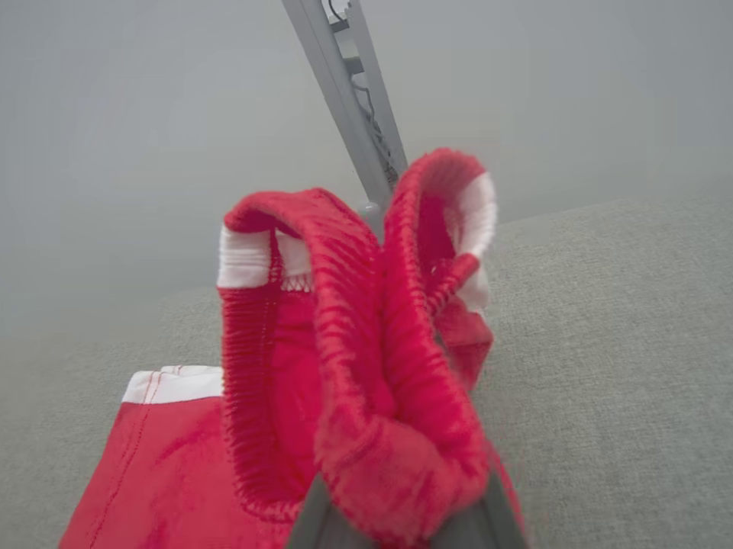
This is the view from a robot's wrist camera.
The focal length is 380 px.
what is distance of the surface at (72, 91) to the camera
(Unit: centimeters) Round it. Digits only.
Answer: 48
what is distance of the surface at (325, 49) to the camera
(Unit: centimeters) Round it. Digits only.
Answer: 42
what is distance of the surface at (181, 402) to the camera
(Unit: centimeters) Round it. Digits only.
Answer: 23
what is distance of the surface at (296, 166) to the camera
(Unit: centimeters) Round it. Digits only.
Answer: 53
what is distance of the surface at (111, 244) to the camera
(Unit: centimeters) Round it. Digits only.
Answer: 66
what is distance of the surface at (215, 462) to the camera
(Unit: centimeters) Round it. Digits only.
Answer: 20
